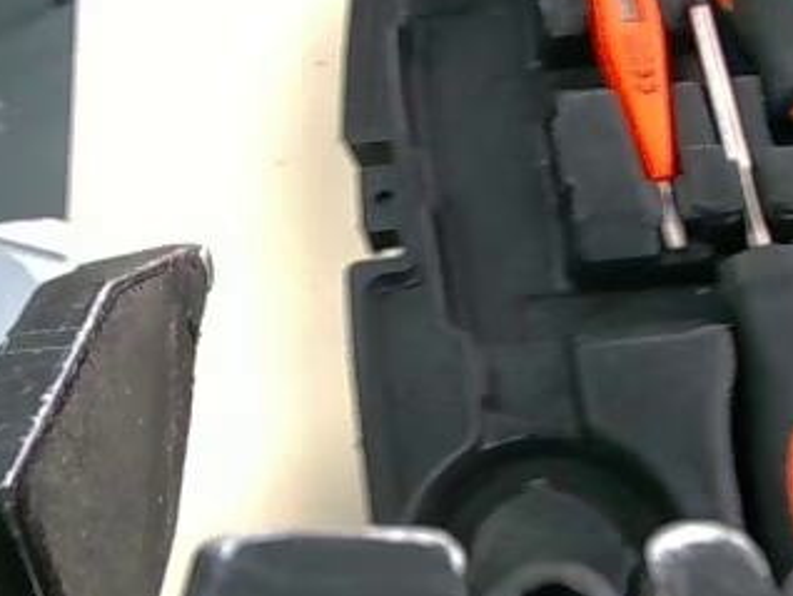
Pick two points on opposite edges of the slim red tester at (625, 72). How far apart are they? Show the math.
True span ≈ 1.7 cm
Endpoints: (603, 76), (667, 66)
Span in pixels = √((667 - 603)² + (76 - 66)²) = 65 px
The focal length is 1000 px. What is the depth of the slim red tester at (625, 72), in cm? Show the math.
Depth = focal length · true span / span in pixels = 1000 · 1.7 / 65 = 26.2 cm
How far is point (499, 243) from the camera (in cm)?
25.8
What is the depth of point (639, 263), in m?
0.240
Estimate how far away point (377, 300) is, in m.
0.229
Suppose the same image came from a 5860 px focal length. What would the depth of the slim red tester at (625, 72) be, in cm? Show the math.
Depth = focal length · true span / span in pixels = 5860 · 1.7 / 65 = 153.3 cm
